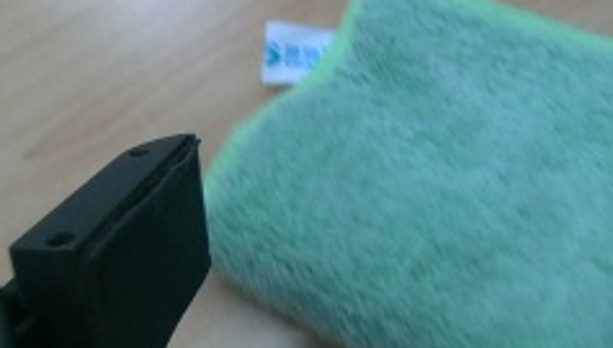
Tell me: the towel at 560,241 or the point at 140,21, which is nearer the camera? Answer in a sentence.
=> Between the towel at 560,241 and the point at 140,21, the one closer to the camera is the towel at 560,241.
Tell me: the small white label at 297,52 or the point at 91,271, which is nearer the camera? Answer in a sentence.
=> Between the small white label at 297,52 and the point at 91,271, the one closer to the camera is the point at 91,271.
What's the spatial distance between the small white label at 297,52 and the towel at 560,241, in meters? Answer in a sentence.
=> Measured point to point, the small white label at 297,52 and the towel at 560,241 are 0.106 m apart.
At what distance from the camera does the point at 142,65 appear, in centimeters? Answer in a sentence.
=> Seen from the camera, the point at 142,65 lies at a depth of 20.4 cm.
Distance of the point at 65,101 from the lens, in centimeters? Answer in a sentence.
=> In camera coordinates, the point at 65,101 has a depth of 20.0 cm.
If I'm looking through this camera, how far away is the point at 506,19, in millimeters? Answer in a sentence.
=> The point at 506,19 lies at roughly 181 mm from the camera.
